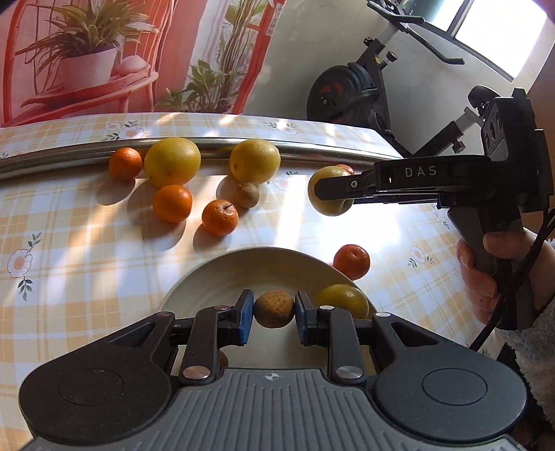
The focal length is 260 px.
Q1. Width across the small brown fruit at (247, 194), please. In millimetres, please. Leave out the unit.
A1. 26

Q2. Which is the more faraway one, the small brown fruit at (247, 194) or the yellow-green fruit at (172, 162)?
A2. small brown fruit

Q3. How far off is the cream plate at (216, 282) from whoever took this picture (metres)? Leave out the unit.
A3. 0.200

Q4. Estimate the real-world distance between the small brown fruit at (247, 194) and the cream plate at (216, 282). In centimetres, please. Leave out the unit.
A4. 10.5

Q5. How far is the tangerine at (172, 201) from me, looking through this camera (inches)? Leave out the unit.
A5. 8.6

